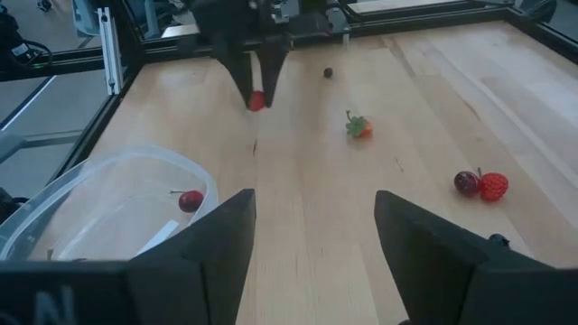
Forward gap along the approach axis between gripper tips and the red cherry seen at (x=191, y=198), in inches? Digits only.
6.8
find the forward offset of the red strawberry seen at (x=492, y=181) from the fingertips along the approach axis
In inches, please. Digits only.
6.3
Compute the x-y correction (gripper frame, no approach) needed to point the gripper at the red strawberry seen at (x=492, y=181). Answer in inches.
7.2 to the right, then 2.3 down
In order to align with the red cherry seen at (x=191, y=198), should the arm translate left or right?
left
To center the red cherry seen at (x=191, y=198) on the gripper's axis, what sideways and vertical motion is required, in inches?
4.3 to the left, then 3.3 down
